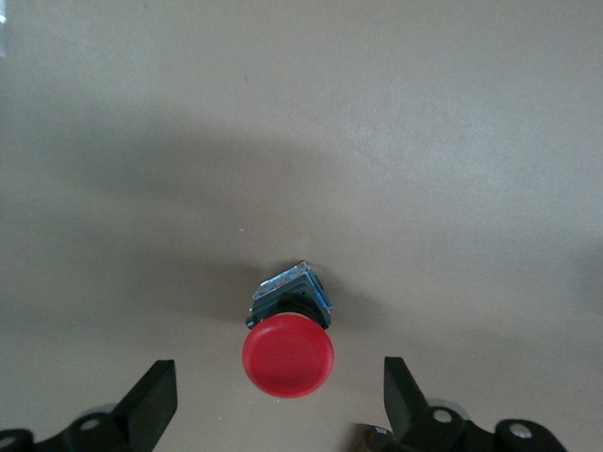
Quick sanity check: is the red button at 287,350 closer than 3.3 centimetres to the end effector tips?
Yes
